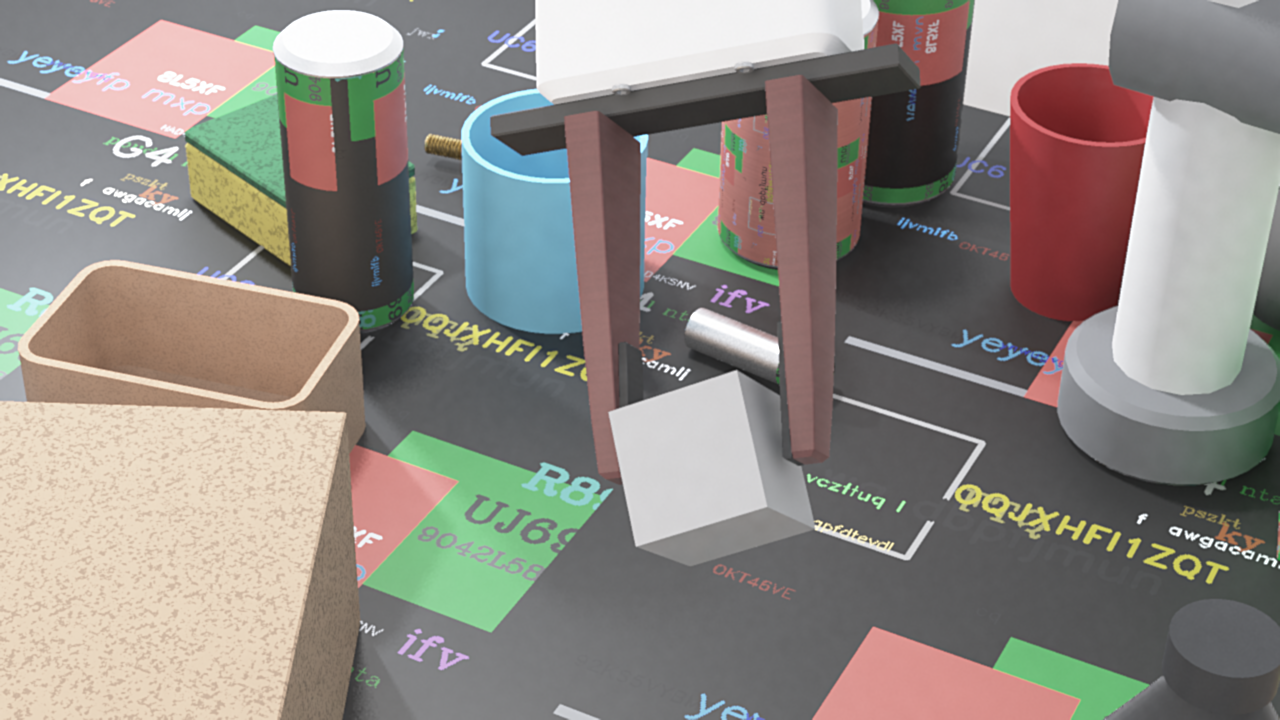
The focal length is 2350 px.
> How much farther off is the point at (435, 631) than the cube @ (709, 471)? Tell me briefly.
I'd say 30.3 centimeters.
> Check whether the distance from the camera to the can @ (346, 163) is below 200 centimeters. True or false?
true
> Please compare the point at (686, 1) and the cup @ (1073, 187) and say which is nearer to the camera. Tell me briefly.
Should be the point at (686, 1).
> Does the camera see the point at (168, 329) from a shorter distance than the point at (102, 576)? True or false?
false
